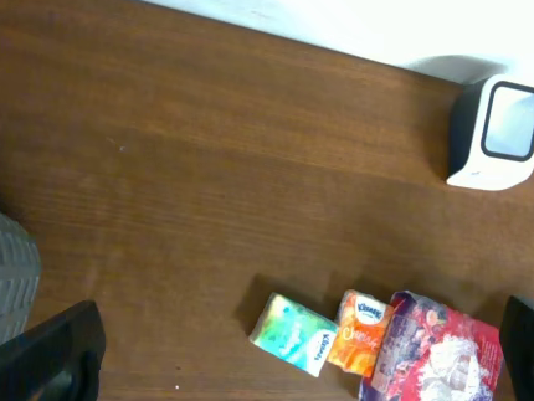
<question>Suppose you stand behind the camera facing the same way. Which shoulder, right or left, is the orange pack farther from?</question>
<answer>Left.</answer>
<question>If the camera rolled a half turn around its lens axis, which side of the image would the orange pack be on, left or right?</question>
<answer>Left.</answer>
